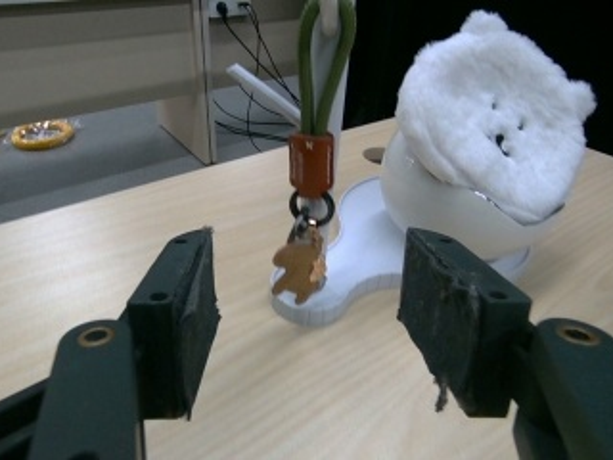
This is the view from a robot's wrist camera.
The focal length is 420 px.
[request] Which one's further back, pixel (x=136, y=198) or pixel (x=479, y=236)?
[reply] Pixel (x=136, y=198), by depth.
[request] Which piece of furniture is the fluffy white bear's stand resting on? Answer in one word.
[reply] Table
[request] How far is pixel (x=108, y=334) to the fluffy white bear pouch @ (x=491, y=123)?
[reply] Approximately 28.9 cm.
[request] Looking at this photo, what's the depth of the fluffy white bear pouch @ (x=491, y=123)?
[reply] I'd estimate 29.1 cm.
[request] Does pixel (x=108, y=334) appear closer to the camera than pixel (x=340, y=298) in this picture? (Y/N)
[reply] Y
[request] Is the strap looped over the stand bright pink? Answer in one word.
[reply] No
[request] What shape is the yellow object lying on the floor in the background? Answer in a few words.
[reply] A round ring
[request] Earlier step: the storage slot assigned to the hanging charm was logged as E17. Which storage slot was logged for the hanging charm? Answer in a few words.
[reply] Slot E17
